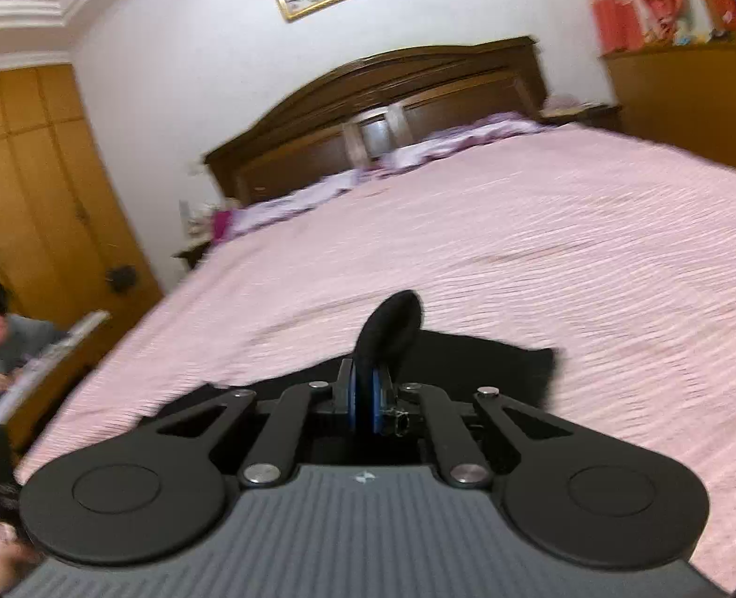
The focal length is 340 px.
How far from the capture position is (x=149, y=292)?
235.5cm

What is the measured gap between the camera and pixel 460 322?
351 millimetres

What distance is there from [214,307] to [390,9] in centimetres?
198.7

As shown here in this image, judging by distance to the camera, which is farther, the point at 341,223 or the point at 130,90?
the point at 130,90

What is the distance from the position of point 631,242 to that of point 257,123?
2.080 meters

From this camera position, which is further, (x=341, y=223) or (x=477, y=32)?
(x=477, y=32)

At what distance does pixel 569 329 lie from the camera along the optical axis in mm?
278

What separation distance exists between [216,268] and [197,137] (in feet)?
4.906

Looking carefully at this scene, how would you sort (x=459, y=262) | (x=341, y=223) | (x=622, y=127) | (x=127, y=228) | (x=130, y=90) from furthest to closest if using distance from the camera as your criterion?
(x=127, y=228)
(x=130, y=90)
(x=622, y=127)
(x=341, y=223)
(x=459, y=262)

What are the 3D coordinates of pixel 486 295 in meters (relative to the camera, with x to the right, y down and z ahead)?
(0.133, -0.004, 0.378)

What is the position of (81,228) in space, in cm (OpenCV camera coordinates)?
(-201.9, -48.6, 183.0)

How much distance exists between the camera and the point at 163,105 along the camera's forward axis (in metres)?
1.896

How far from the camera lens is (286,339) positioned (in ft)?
1.486

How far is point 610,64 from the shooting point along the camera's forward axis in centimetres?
145.8

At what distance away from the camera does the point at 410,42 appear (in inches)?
65.50

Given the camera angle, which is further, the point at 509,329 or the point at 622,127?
the point at 622,127

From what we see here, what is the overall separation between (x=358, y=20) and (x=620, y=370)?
2232 millimetres

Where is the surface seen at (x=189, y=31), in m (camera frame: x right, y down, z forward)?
(-1.230, -1.822, 1.644)

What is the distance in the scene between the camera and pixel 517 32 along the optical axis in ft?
5.098

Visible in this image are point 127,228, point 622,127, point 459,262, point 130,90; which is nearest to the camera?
point 459,262

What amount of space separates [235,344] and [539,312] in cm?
40.9

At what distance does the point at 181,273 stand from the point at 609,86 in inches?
134.13

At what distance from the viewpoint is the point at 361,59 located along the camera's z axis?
5.545ft
